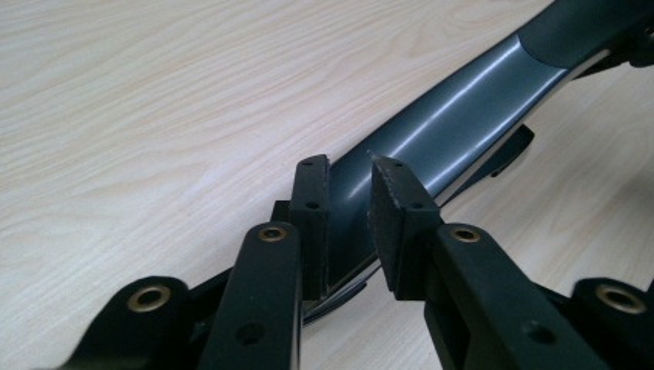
**camera to pixel (47, 284) distance pls
(Unit: cm)**
16.4 cm.

**Which is at less depth: pixel (474, 159) or pixel (625, 276)?**
Pixel (474, 159).

**How far does pixel (366, 267) sit from pixel (47, 284) (cm)?**
15.8 cm.

